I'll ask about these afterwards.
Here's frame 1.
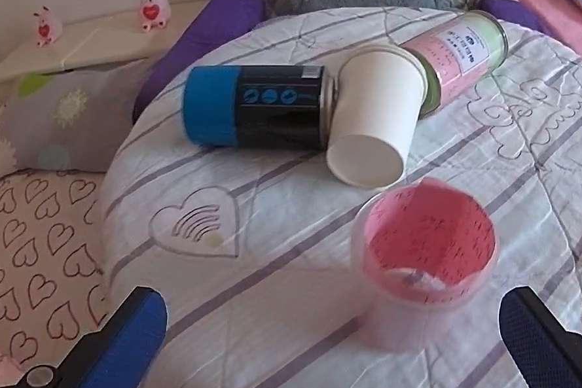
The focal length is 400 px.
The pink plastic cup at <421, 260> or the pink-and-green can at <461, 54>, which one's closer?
The pink plastic cup.
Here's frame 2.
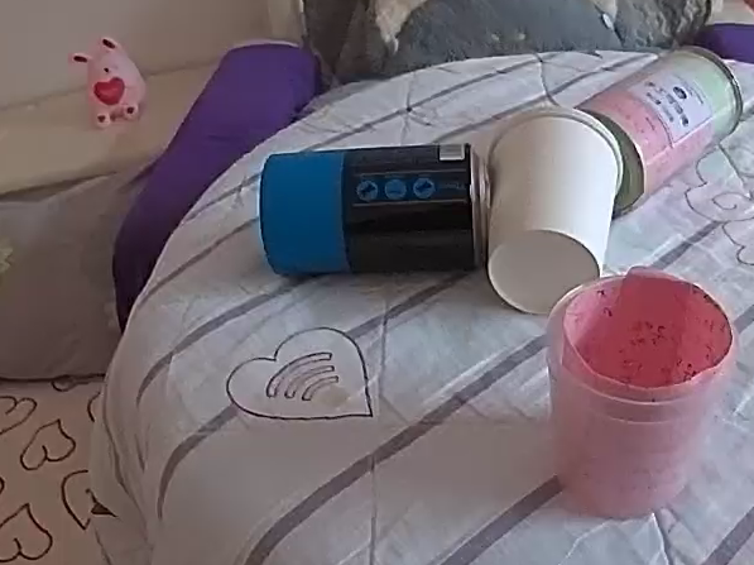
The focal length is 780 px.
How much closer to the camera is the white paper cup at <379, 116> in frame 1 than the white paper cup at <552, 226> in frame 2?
72 mm.
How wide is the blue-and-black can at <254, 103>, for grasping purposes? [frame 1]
Around 64 mm.
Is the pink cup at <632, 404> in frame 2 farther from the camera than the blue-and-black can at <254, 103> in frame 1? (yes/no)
No.
